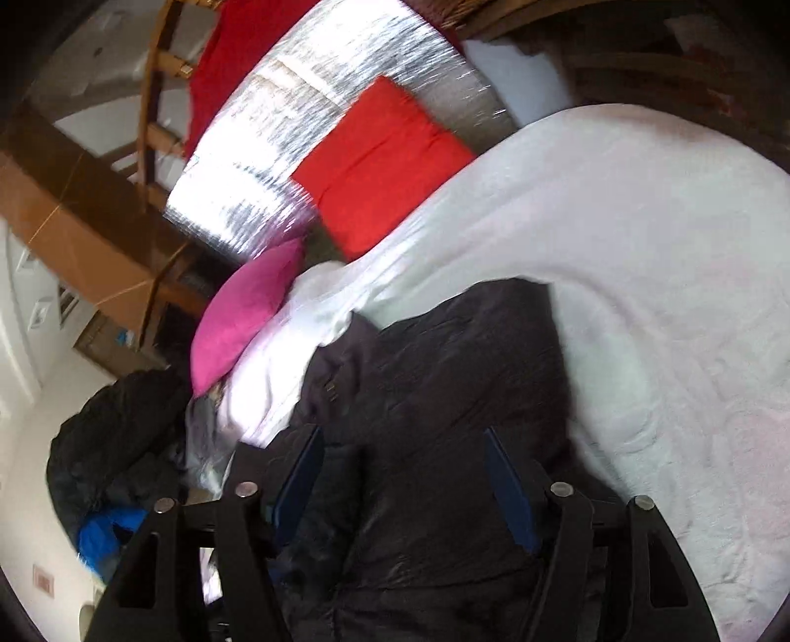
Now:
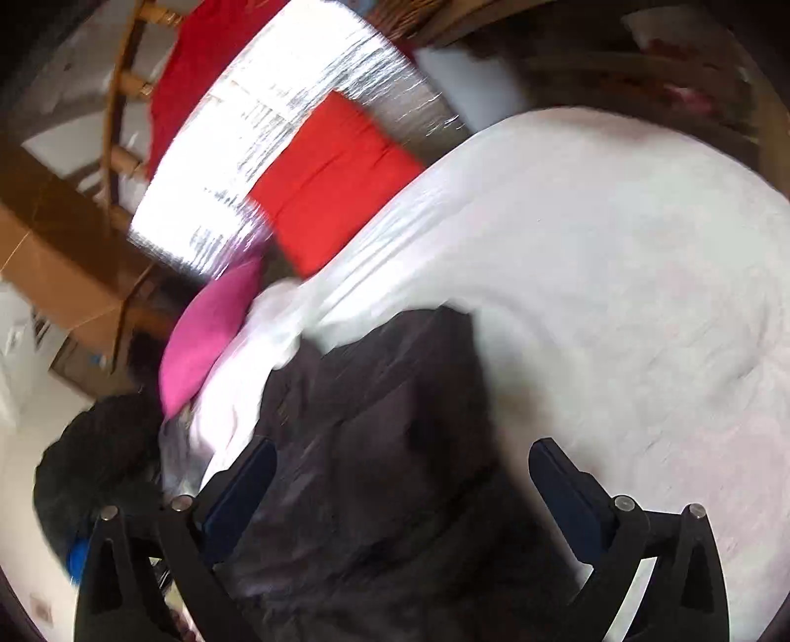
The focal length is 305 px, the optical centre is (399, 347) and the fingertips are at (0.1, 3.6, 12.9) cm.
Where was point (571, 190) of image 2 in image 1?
[632, 180]
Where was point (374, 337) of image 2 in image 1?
[443, 310]
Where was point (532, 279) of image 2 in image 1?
[605, 258]
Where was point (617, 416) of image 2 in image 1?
[696, 392]
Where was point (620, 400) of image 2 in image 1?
[698, 377]
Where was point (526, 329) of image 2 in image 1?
[604, 304]
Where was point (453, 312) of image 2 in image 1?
[530, 284]
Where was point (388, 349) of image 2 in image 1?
[459, 322]
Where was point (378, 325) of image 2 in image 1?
[448, 298]
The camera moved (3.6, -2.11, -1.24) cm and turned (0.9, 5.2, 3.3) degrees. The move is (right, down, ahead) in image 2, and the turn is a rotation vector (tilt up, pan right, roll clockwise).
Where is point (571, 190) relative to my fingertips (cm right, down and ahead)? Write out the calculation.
In image 1: (632, 180)
Lens distortion: too large to triangulate
Estimated depth ≈ 22.9 cm
Right of the camera ≈ 16.4 cm
Down from the camera ≈ -15.0 cm
From the fingertips = (right, down, depth) - fingertips = (16.4, -15.0, 22.9) - (0.1, 3.6, 12.9) = (16.3, -18.6, 10.0) cm
Between the fingers? no
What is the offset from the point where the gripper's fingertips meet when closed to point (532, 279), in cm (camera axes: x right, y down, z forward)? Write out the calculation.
In image 1: (605, 258)
Lens distortion: too large to triangulate
Estimated depth ≈ 22.2 cm
Right of the camera ≈ 10.6 cm
Down from the camera ≈ -5.4 cm
From the fingertips = (right, down, depth) - fingertips = (10.6, -5.4, 22.2) - (0.1, 3.6, 12.9) = (10.5, -9.0, 9.3) cm
Between the fingers? no
